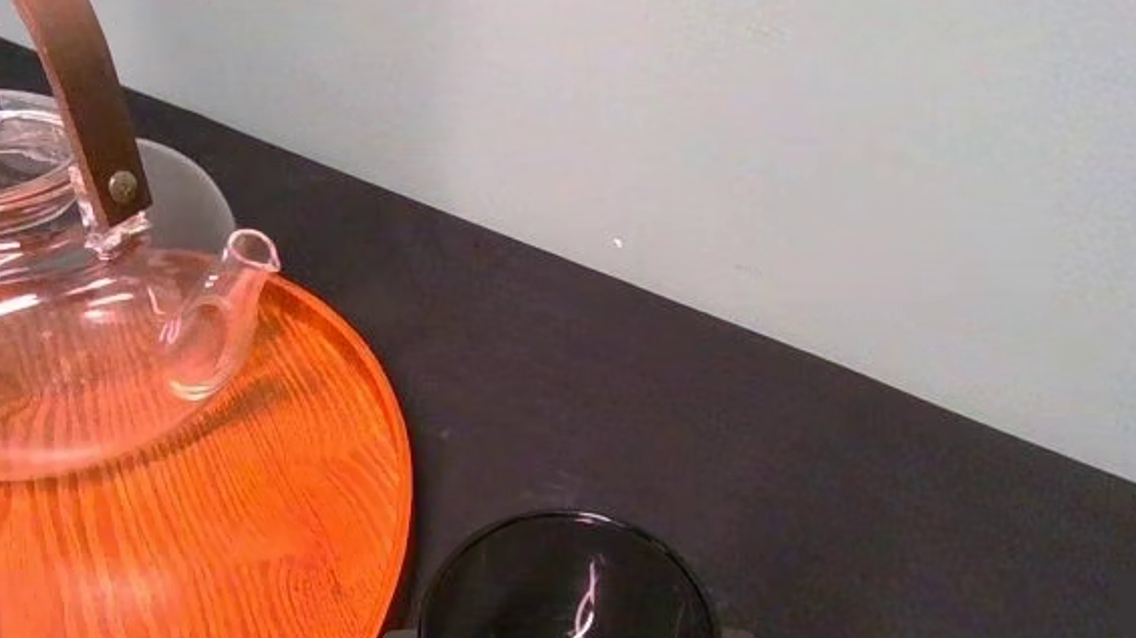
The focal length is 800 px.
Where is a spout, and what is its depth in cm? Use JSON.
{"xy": [210, 337], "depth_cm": 25.6}
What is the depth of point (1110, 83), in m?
0.249
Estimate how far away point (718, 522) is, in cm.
27.3
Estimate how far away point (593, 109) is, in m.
0.357
